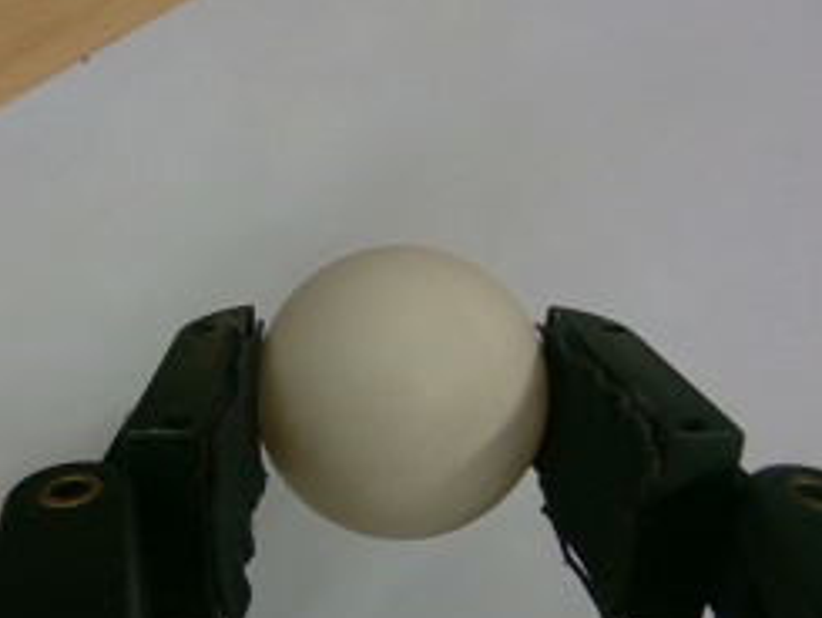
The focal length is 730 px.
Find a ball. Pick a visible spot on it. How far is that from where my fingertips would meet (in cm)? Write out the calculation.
Where the fingertips would meet: at (394, 392), depth ≈ 11.4 cm
Ball: at (437, 465), depth ≈ 8.6 cm
Forward = object depth − fingertip depth = 8.6 − 11.4 = -2.8 cm
Right of the fingertips ≈ 0.3 cm
Down from the fingertips ≈ 0.7 cm
Total distance = √(forward² + right² + down²) = √((-2.8)² + 0.3² + 0.7²) = 2.9 cm
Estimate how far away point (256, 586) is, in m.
0.19
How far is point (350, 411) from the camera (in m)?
0.09
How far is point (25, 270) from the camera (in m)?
0.23
